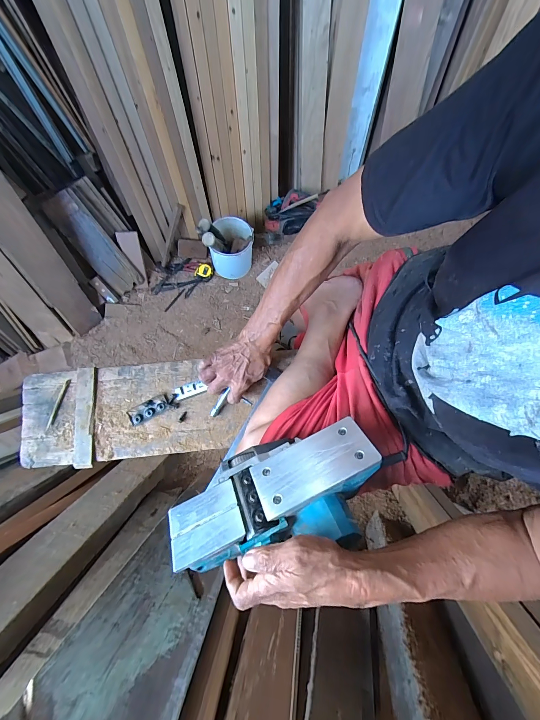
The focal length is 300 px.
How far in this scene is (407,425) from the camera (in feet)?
1.431

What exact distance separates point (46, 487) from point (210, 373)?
2.144 ft

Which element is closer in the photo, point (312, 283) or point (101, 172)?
point (312, 283)

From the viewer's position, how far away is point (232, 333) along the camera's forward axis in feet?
4.204

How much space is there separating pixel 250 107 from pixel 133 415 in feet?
3.341

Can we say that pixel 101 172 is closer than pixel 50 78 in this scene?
No

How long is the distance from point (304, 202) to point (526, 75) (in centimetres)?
115.0

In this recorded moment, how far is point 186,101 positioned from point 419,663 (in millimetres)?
1436

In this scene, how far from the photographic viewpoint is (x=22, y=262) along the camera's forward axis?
0.931 meters

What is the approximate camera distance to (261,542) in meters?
0.347

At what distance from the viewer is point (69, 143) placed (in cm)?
109.3

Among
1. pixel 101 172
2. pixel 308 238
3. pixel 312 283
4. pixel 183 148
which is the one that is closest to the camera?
pixel 308 238

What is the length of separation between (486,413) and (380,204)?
0.773 feet

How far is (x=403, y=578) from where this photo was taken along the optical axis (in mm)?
298

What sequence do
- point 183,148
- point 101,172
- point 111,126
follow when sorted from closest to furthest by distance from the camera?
point 111,126 → point 183,148 → point 101,172

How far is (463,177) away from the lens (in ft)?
0.782

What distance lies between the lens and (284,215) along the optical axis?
1.240 metres

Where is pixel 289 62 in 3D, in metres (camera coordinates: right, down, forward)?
(0.061, -0.914, 0.914)

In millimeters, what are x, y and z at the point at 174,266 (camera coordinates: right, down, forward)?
(-422, -415, 1315)

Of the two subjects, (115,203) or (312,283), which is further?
(115,203)

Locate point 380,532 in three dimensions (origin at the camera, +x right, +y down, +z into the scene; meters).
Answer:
(0.319, 0.498, 0.858)

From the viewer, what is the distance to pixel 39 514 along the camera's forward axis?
72.9 centimetres

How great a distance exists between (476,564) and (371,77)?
1.607 m
